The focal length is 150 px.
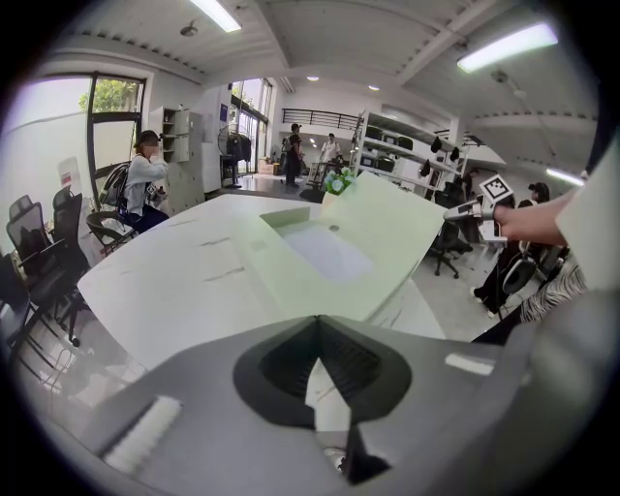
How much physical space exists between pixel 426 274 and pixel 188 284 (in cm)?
215.6

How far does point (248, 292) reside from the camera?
197mm

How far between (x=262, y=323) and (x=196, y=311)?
3.62 inches

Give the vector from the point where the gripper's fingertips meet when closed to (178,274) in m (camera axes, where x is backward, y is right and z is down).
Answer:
(-0.084, -0.238, -0.004)

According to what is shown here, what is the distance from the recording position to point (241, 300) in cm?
18.2

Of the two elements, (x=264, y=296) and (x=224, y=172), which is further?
(x=224, y=172)

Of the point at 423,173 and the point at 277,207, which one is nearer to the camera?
the point at 277,207

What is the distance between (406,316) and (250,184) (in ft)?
14.05

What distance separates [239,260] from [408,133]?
3.14 m

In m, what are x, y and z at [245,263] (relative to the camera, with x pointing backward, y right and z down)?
(-0.249, -0.124, 0.033)

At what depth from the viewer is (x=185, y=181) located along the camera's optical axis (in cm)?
195.4

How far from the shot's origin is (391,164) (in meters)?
1.98

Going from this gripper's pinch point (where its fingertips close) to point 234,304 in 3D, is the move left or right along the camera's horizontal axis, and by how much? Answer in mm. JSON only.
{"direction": "left", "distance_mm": 114}

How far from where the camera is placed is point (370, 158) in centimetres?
201.2

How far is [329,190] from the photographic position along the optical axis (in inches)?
21.46

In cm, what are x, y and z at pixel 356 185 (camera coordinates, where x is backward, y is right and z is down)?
(-46.2, 14.2, -20.3)

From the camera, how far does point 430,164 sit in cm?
193.5

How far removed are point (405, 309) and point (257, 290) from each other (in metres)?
0.23

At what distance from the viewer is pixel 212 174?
2.57 metres

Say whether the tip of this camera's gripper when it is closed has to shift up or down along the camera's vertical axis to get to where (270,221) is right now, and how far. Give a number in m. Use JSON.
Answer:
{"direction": "up", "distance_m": 0.114}

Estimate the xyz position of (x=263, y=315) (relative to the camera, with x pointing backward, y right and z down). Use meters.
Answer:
(-0.169, -0.064, 0.089)

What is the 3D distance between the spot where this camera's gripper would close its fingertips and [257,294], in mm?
125

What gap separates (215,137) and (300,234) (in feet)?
13.73

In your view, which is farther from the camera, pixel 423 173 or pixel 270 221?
pixel 423 173

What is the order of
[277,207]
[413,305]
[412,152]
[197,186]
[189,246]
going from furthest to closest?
[197,186], [412,152], [277,207], [189,246], [413,305]

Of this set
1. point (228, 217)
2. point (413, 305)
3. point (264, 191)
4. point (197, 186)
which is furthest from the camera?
point (264, 191)

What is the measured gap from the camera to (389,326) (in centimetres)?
16.9
